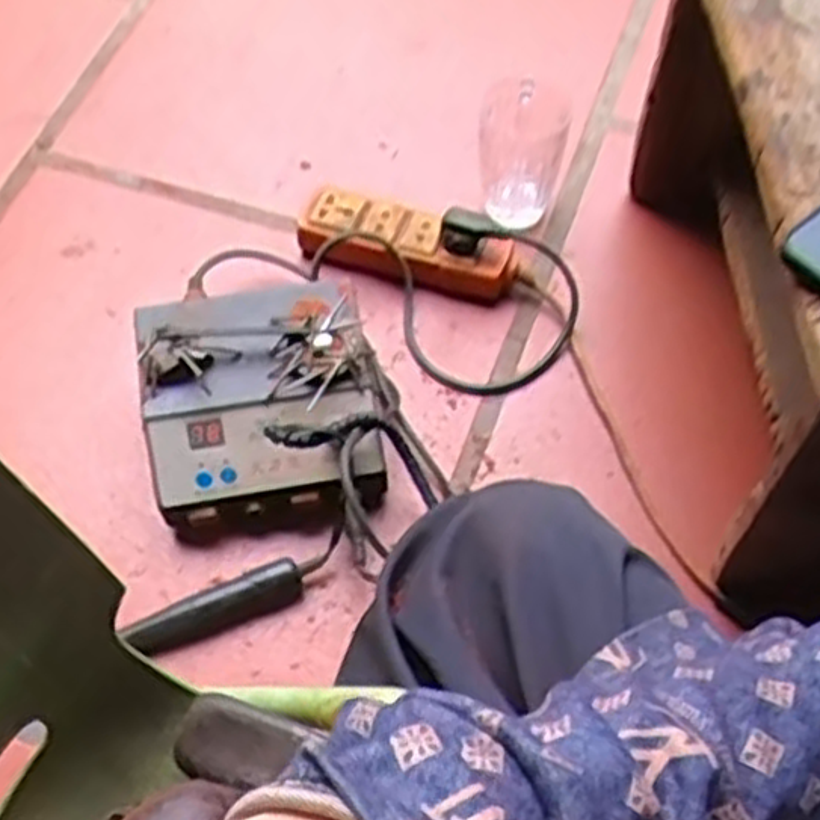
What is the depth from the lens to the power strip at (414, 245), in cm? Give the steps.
Edges: (299, 218), (515, 276)
Real size across the line of sight ≈ 19.3 cm
Apparent size = sqrt((515 - 299)^2 + (276 - 218)^2) = 224 px
Focal length ≈ 1040 px
Distance = focal length * real size / apparent size = 1040 * 19.3 / 224 = 89.6 cm
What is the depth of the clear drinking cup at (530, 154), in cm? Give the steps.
Edges: (539, 80), (505, 227)
Real size across the line of sight ≈ 13.2 cm
Apparent size = sqrt((539 - 505)^2 + (227 - 80)^2) = 151 px
Distance = focal length * real size / apparent size = 1040 * 13.2 / 151 = 90.9 cm
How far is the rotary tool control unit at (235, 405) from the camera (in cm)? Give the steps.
Edges: (240, 291), (276, 528)
Real size across the line of sight ≈ 18.6 cm
Apparent size = sqrt((276 - 240)^2 + (528 - 291)^2) = 240 px
Distance = focal length * real size / apparent size = 1040 * 18.6 / 240 = 80.6 cm
